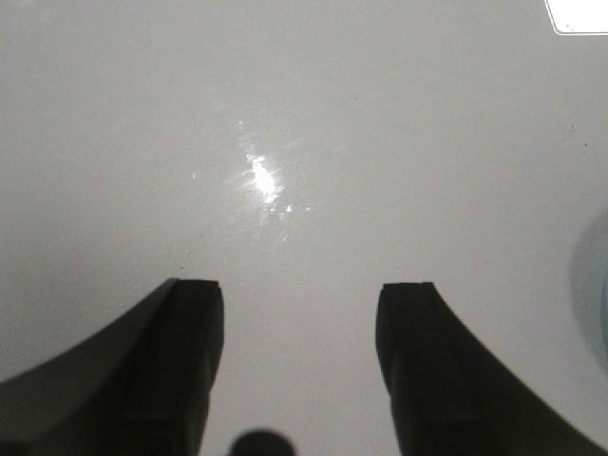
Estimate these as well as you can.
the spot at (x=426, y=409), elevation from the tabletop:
25.4 cm
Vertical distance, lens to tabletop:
33.7 cm
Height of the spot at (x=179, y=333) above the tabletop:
24.1 cm
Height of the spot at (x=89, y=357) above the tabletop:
25.4 cm
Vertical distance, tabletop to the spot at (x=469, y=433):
25.8 cm
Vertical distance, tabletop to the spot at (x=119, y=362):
25.4 cm
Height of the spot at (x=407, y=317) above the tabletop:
23.7 cm
